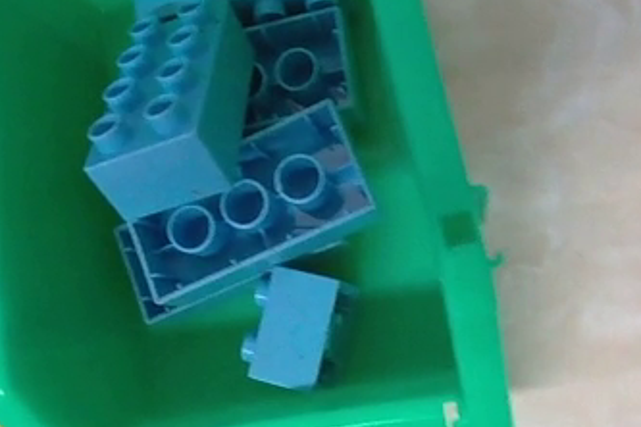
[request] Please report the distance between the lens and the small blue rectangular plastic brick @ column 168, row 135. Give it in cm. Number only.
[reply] 17.7
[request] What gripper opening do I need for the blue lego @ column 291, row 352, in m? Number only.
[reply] 0.022
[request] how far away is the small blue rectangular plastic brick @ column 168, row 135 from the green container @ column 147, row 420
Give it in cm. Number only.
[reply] 9.6
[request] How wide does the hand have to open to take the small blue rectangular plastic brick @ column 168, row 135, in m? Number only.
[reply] 0.035
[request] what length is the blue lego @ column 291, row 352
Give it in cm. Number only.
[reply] 3.1
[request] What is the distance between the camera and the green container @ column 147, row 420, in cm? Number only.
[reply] 22.9
